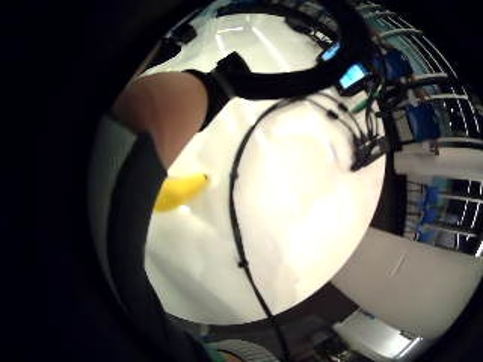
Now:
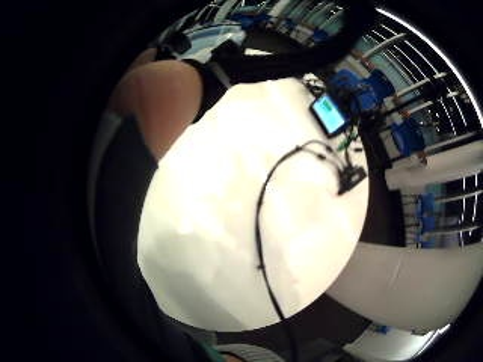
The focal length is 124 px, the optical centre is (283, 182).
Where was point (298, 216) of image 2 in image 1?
[294, 194]
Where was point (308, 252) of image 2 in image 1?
[306, 244]
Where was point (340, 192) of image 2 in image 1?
[354, 166]
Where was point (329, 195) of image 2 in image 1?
[340, 168]
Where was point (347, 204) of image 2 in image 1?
[360, 182]
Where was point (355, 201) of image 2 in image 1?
[369, 179]
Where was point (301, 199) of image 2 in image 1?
[300, 170]
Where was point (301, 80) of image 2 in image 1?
[307, 35]
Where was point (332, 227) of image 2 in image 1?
[341, 210]
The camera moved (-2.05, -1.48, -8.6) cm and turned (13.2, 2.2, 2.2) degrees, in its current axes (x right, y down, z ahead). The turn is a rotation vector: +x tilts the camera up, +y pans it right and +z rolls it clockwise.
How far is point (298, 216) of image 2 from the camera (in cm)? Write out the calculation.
Match in image 1: (294, 194)
Lens distortion: small
Corrected for the turn = (294, 194) rotated by (-13.2, -2.2, -2.2) degrees = (291, 224)
Shift in y = 224 - 216 = 8 px, too small to triangulate
Depth ≈ 26.6 cm
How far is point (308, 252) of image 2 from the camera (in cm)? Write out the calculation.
Match in image 1: (306, 244)
Lens distortion: too large to triangulate
Depth ≈ 25.6 cm
